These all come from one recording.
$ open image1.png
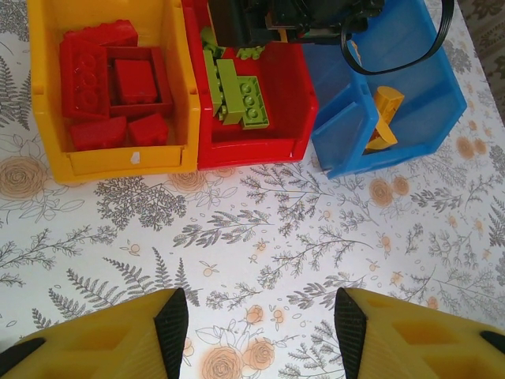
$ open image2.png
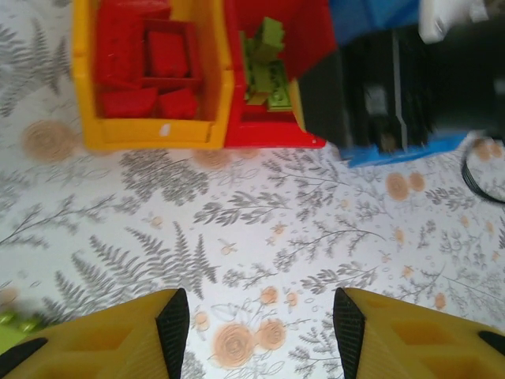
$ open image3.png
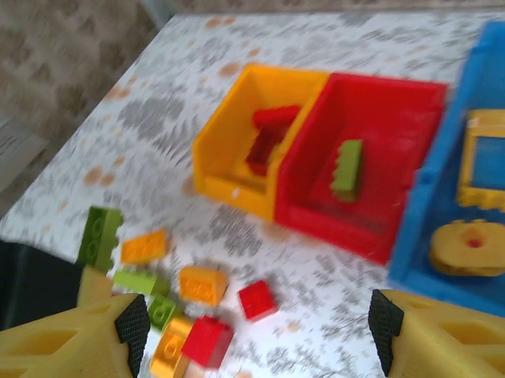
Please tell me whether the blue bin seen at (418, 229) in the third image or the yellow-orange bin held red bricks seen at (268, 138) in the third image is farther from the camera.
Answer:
The yellow-orange bin held red bricks
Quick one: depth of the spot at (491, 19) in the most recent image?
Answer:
Roughly 410 mm
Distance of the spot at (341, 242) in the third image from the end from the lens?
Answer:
Roughly 375 mm
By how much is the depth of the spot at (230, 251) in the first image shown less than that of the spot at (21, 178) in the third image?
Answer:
306 mm
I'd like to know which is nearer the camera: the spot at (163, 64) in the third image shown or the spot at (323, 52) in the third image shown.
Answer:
The spot at (323, 52) in the third image shown
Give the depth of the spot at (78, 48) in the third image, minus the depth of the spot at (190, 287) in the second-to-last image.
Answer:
359 mm
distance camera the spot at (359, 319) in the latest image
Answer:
Roughly 288 mm
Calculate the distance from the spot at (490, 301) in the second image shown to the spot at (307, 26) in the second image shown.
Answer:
Roughly 462 mm
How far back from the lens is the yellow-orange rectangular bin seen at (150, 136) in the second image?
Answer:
Roughly 268 mm
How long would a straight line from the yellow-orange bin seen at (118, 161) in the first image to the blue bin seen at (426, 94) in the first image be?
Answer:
Roughly 360 mm
